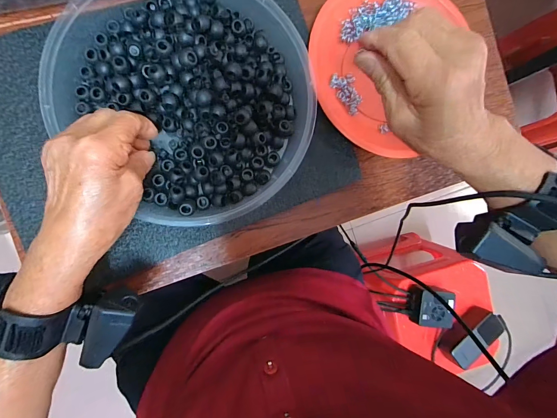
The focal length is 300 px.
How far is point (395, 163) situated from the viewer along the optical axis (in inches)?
13.70

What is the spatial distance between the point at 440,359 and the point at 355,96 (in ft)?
1.949

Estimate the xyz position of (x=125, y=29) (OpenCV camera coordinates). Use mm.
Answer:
(-145, -169, 279)

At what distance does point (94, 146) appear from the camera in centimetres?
19.4

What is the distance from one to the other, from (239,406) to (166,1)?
14.25 inches

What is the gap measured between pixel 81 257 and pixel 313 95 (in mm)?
240

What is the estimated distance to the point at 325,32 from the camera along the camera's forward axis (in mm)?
310

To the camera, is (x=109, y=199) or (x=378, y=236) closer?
(x=109, y=199)

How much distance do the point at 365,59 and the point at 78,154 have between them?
21.4 centimetres

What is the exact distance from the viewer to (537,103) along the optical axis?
92.1 centimetres

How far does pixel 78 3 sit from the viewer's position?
253mm

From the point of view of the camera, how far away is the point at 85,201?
0.199 meters

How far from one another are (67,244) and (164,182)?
10.3 cm

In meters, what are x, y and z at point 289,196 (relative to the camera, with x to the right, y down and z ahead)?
(0.012, -0.014, 0.318)

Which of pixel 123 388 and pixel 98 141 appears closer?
pixel 98 141

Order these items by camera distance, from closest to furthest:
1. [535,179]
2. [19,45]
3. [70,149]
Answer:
[70,149] < [535,179] < [19,45]

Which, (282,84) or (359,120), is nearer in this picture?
(282,84)

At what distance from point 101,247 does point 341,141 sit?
0.816 feet

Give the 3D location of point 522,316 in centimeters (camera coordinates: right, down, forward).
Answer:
(49.9, 22.1, 60.4)

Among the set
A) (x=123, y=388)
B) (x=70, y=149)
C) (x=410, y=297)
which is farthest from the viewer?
(x=410, y=297)

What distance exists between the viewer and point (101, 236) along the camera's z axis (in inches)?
8.19

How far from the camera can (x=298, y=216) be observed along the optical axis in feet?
1.077

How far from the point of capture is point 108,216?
20.9 cm
